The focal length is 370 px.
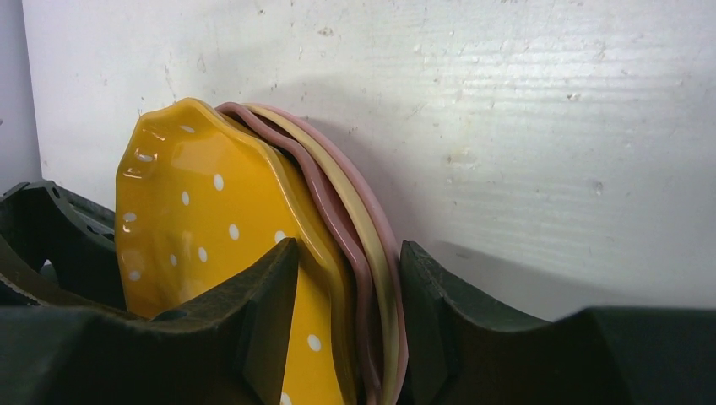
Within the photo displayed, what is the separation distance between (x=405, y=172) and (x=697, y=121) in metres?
0.102

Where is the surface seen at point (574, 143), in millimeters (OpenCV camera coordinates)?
(77, -21, 128)

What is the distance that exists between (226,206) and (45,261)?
0.156m

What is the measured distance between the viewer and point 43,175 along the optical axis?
0.570 meters

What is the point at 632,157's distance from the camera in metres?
0.119

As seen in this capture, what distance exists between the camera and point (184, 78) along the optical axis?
0.283 metres

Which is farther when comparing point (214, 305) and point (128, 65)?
point (128, 65)

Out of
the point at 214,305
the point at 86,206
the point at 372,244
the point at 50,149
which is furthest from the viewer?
the point at 50,149

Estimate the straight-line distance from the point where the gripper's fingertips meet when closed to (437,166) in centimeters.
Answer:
5.3

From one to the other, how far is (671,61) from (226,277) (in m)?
0.196

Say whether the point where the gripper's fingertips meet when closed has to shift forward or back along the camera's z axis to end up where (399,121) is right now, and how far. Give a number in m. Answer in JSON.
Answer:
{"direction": "forward", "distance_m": 0.021}

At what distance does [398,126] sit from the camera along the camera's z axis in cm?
17.1

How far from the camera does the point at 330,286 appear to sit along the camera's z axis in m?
0.131

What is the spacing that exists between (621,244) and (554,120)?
0.159 feet

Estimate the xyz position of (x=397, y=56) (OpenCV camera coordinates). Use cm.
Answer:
(1.9, -6.6, 16.7)

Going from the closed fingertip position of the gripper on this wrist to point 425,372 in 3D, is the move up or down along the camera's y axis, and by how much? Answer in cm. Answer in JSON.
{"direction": "down", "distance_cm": 2.7}

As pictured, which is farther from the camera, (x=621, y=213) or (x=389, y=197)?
(x=389, y=197)

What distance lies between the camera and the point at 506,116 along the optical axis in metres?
0.141

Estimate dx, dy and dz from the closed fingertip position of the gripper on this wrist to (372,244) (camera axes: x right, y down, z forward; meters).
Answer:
(0.010, -0.002, -0.012)

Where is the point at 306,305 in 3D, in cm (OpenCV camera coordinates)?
(-2.0, 4.2, 15.1)

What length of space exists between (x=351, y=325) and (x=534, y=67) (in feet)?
0.381

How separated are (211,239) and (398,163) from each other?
103mm

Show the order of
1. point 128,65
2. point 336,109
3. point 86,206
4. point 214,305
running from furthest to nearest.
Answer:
point 86,206 > point 128,65 > point 336,109 > point 214,305

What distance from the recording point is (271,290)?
9.8cm

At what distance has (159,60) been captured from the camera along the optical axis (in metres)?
0.303

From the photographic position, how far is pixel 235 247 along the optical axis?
0.177 m
